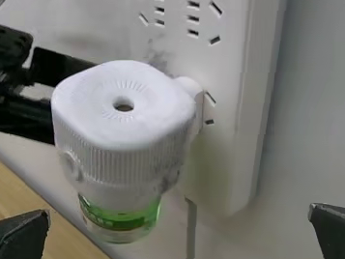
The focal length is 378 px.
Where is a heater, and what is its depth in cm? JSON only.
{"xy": [123, 128], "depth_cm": 14.1}
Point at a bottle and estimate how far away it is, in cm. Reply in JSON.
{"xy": [120, 217], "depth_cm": 17.4}
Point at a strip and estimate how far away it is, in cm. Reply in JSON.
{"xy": [246, 75], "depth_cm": 16.8}
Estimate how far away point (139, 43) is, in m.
0.20
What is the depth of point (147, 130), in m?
0.14
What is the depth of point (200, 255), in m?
0.34
